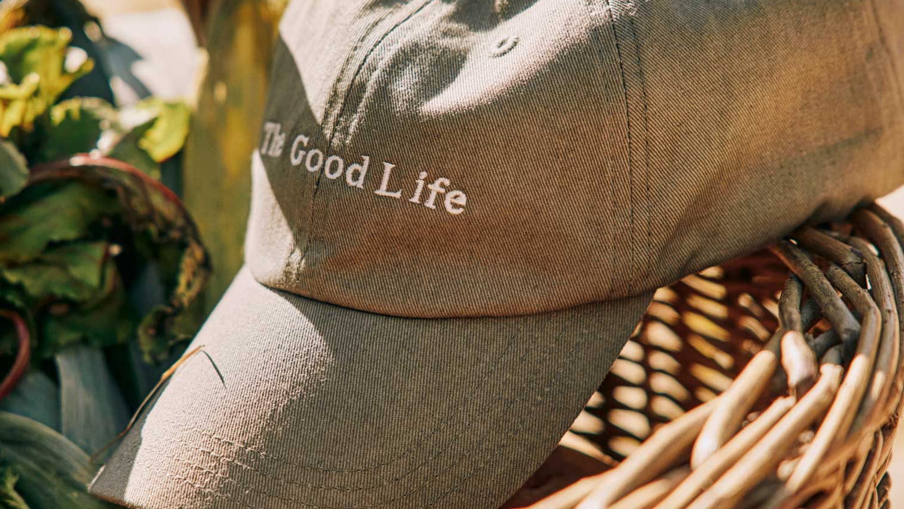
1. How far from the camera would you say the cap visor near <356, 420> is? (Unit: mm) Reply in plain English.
The cap visor near <356, 420> appears at a camera distance of 580 mm.
